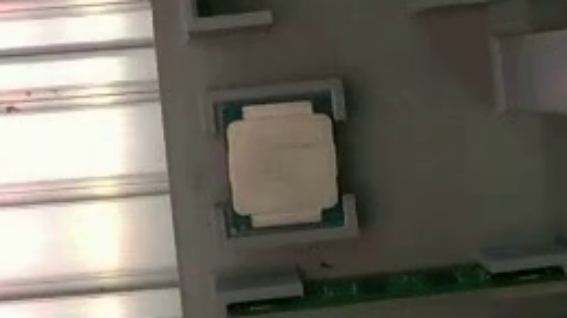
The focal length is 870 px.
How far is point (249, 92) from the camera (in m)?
0.351
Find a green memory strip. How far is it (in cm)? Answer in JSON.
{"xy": [445, 279], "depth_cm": 35.1}
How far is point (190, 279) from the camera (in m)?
0.357
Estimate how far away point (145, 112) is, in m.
0.367
